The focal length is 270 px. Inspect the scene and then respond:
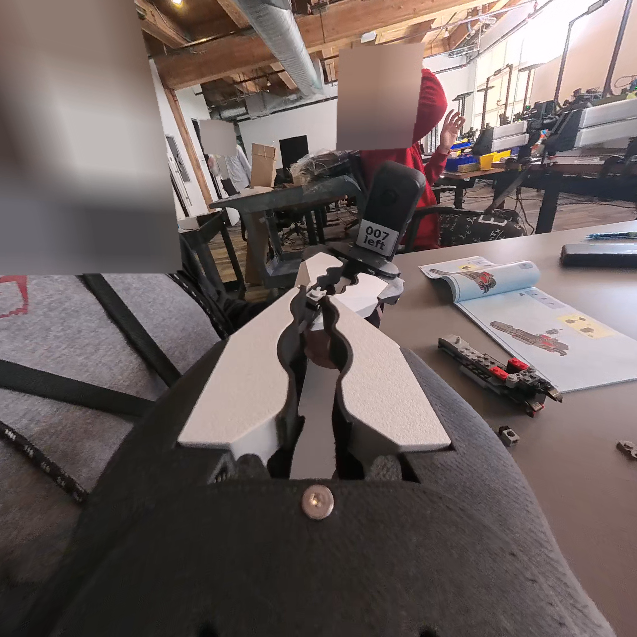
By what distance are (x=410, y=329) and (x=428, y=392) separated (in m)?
0.332

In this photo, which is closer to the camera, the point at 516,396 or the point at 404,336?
the point at 516,396

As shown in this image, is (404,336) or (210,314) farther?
(404,336)

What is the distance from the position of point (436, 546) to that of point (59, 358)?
0.234 m

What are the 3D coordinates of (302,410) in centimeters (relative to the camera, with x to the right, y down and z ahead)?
(-1.8, 10.5, 30.5)

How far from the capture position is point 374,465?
0.060m

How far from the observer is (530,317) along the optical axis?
0.364m

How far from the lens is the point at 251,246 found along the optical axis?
2.051m

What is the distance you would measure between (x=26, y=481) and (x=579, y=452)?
1.218ft

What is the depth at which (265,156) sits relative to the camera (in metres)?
2.425

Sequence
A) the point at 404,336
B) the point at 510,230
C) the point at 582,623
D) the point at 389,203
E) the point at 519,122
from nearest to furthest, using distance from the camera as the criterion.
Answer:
the point at 582,623
the point at 389,203
the point at 404,336
the point at 510,230
the point at 519,122

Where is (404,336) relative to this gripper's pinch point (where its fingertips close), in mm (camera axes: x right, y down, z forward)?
(125, 41, 230)

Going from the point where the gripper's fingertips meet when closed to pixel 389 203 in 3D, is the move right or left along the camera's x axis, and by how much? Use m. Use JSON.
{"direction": "right", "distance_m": 0.066}

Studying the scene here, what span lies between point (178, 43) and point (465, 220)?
19.817ft

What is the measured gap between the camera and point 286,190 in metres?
1.812

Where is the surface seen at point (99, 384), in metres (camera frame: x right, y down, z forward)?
(-0.153, 0.046, 0.187)

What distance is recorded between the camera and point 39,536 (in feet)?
0.456

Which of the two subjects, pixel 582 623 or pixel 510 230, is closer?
pixel 582 623

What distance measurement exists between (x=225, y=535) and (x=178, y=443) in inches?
1.03

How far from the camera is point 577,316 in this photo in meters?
0.349

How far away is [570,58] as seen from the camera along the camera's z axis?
137.68 inches

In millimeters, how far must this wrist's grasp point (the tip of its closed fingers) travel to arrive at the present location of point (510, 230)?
1317

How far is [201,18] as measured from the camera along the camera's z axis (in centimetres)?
438.3

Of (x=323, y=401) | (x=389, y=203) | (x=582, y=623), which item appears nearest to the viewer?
(x=582, y=623)

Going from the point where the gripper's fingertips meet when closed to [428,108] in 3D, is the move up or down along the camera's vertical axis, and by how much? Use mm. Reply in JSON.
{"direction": "up", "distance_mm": 715}

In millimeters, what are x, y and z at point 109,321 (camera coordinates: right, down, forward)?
(-167, 2, 213)

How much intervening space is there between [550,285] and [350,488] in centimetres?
52.6
